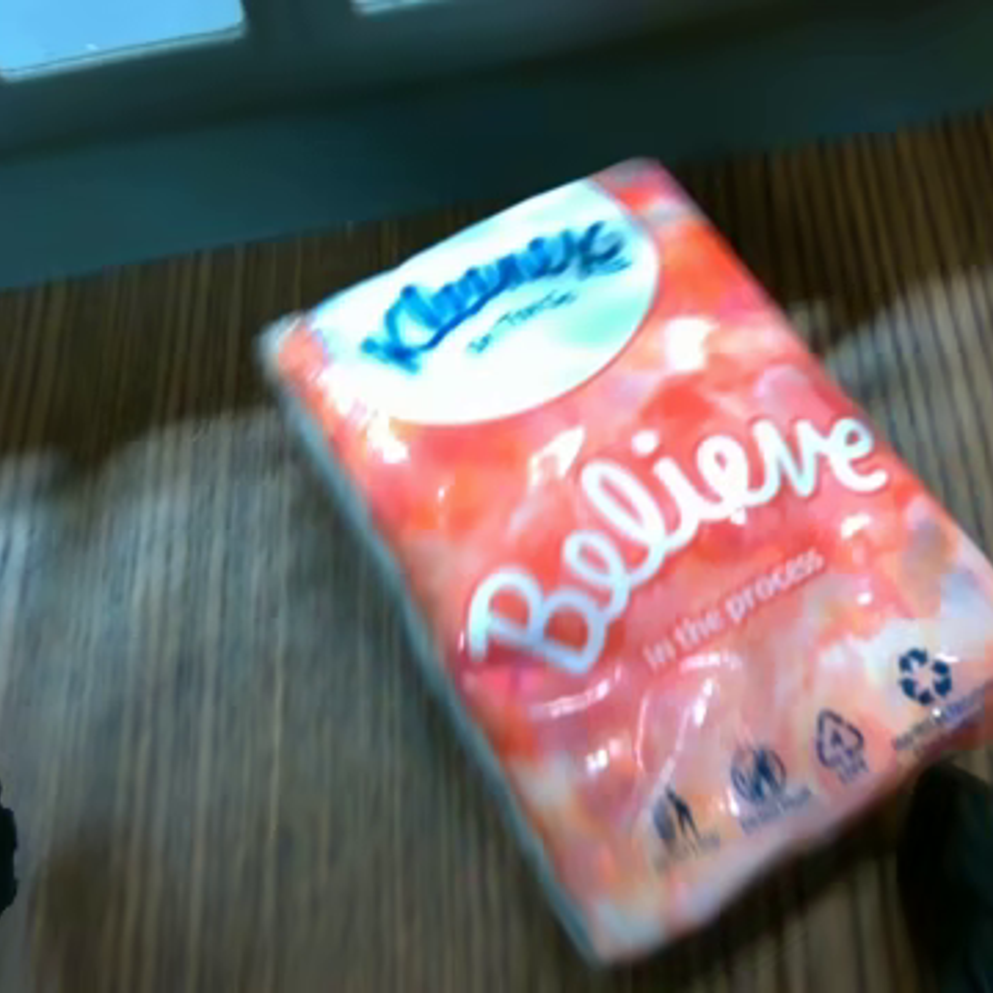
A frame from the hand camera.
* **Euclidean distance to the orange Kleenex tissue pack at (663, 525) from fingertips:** 3.9 centimeters
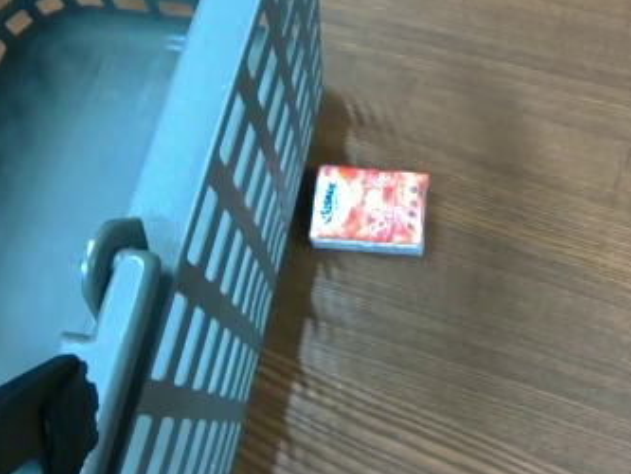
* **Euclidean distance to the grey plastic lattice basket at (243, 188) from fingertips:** 16.4 centimeters
